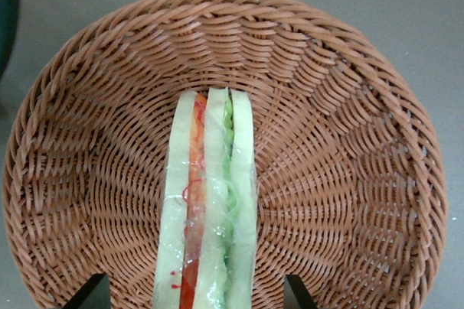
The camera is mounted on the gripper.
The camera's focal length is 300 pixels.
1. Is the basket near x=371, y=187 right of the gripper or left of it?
right
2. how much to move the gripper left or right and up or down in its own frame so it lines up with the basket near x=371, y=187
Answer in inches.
4.7 in to the right / 1.6 in up
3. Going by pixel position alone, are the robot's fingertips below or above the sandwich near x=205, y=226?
below
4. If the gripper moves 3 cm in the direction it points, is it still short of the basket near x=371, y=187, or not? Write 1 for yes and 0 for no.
1
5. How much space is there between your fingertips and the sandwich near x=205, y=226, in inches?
1.4 in
